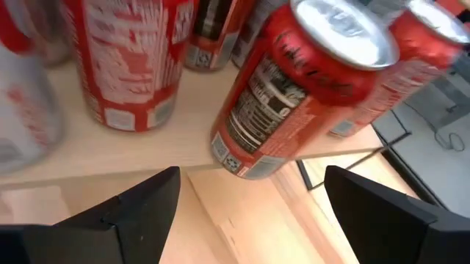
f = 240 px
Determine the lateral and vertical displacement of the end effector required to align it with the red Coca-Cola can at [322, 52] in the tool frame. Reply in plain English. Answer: Shift it 2.8 cm right and 5.2 cm up.
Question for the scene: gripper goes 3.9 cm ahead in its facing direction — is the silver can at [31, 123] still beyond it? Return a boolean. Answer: False
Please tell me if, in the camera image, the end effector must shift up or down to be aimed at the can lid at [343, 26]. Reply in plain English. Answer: Shift up.
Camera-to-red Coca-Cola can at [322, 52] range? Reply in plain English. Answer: 10.5 cm.
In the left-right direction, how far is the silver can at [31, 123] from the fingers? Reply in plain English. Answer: It's 11.4 cm left.
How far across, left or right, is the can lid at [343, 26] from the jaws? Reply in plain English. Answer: About 4.2 cm right.
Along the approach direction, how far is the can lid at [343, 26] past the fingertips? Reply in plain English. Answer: About 2.8 cm, forward only.
